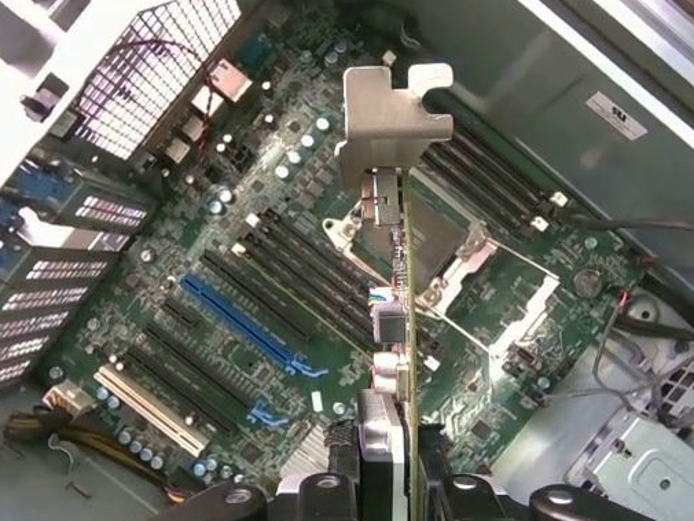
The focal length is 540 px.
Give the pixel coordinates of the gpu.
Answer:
(390, 303)

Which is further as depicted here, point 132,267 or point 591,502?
point 132,267

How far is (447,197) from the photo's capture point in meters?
0.364

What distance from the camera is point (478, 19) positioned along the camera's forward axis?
27.3cm

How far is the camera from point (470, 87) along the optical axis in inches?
13.63

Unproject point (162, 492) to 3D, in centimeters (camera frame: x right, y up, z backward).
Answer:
(-12.2, -15.5, -35.3)

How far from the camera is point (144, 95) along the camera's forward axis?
29.5 centimetres

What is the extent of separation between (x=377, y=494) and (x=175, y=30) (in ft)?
0.806

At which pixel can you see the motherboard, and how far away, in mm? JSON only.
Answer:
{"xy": [260, 222], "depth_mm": 346}

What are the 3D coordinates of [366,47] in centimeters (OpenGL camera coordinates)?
(1.3, 14.2, -36.6)

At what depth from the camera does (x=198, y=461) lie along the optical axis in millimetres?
358

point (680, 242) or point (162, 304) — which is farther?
point (162, 304)

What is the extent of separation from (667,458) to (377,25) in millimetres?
311

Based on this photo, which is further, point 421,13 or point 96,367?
point 96,367

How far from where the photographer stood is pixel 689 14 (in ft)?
1.292

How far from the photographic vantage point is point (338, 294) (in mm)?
361

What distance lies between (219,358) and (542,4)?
27.5 centimetres

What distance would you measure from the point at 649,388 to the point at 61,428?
38.5 centimetres

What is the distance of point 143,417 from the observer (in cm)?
35.9
